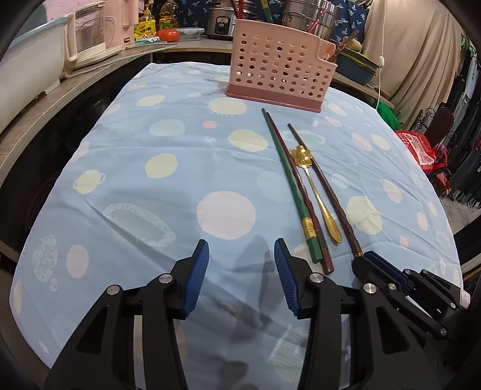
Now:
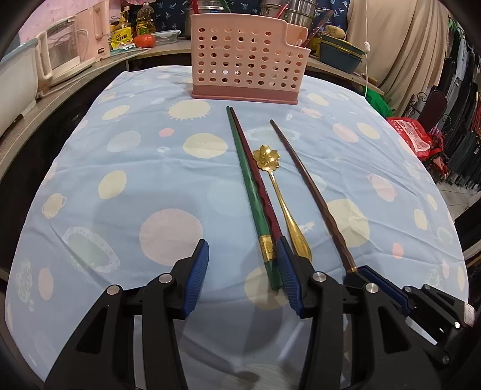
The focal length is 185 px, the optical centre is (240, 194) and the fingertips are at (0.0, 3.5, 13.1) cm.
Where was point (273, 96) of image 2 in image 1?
[300, 103]
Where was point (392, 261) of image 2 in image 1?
[399, 250]
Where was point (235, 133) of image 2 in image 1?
[273, 133]
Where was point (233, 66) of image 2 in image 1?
[269, 72]
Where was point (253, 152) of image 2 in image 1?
[290, 150]
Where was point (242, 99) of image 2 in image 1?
[273, 102]
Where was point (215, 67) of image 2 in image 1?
[253, 71]
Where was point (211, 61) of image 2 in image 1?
[250, 65]
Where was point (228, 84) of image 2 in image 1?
[263, 87]
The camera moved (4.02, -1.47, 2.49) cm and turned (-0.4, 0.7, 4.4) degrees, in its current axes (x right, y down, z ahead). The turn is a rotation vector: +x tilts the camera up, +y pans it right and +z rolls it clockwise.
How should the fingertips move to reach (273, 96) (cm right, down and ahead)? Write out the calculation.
Match in image 1: (300, 103)
Lens distortion: too large to triangulate
Estimated depth: about 27.4 cm
Right of the camera: about 5.4 cm
Down from the camera: about -16.3 cm
Offset = (right, down, depth) - fingertips = (5.4, -16.3, 27.4) - (0.0, 3.5, 13.1) = (5.4, -19.8, 14.3) cm
Between the fingers? no
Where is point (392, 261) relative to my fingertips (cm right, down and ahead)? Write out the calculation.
Match in image 1: (399, 250)
Lens distortion: too large to triangulate
Estimated depth: about 12.5 cm
Right of the camera: about 14.7 cm
Down from the camera: about 6.5 cm
Offset = (right, down, depth) - fingertips = (14.7, 6.5, 12.5) - (0.0, 3.5, 13.1) = (14.7, 3.0, -0.6) cm
Between the fingers? no
